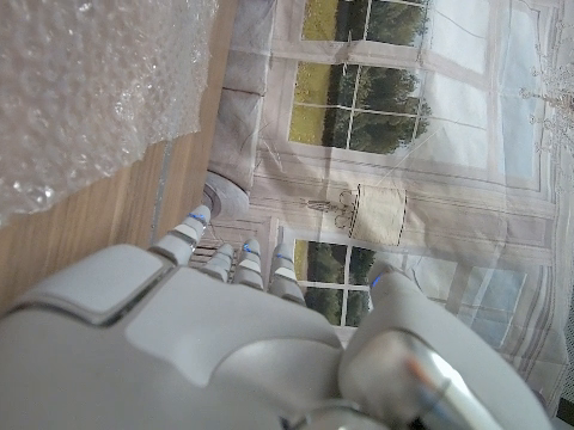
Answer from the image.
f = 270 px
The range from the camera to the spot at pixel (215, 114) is 51.5 cm.
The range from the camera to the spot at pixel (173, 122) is 25.6 cm.
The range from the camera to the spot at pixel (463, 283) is 61.9 cm.
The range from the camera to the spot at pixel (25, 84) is 9.3 cm.
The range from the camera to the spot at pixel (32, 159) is 10.1 cm.
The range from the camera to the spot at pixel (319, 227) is 59.0 cm.
